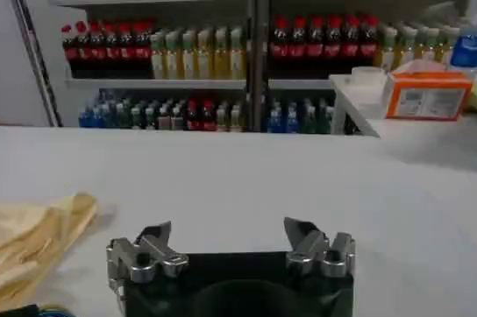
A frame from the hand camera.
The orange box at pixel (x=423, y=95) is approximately 10.5 centimeters in width.
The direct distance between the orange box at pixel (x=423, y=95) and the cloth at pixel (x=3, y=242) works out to 79.5 centimeters.
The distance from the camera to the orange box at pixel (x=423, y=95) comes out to 62.7 centimeters.
